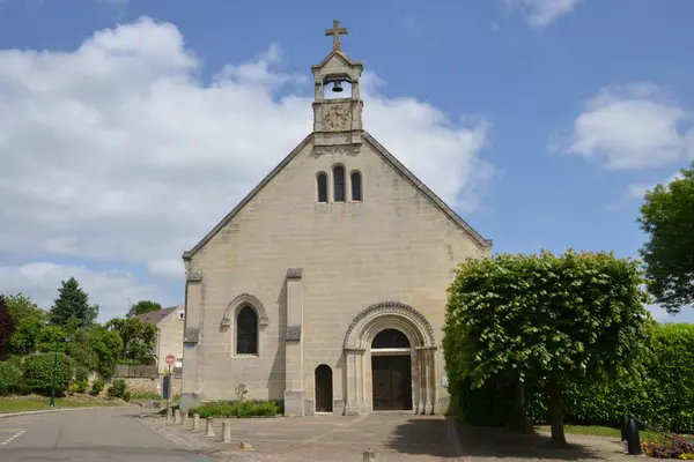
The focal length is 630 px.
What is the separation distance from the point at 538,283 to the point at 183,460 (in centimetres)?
957

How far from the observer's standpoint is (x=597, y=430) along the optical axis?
2058 centimetres

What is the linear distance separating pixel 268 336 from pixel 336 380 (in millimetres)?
3592

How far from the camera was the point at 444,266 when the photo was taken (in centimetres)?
2794

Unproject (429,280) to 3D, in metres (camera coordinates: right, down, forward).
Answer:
(3.66, 2.17, 27.91)

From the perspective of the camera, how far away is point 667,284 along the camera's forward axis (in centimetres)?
3750

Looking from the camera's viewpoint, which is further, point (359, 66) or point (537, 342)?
point (359, 66)

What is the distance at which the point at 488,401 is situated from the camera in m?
22.3

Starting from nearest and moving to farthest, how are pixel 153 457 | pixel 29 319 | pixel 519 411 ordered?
1. pixel 153 457
2. pixel 519 411
3. pixel 29 319

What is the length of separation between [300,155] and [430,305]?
937cm

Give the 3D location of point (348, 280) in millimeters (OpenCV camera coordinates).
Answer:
(78, 2215, 28453)

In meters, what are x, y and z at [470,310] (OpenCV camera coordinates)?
(3.19, 2.05, 16.33)

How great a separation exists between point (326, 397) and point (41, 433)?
11.5m

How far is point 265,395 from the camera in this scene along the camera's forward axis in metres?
27.8

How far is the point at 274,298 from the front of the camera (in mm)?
28672

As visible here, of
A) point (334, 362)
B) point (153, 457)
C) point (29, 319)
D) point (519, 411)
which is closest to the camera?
point (153, 457)

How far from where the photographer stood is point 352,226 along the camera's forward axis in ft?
95.0

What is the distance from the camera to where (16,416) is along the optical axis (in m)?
32.5

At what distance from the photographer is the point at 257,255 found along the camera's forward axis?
29.3m

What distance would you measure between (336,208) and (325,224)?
2.96 ft

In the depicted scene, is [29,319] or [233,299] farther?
[29,319]

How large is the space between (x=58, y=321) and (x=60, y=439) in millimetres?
61326

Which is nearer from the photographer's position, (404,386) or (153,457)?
(153,457)
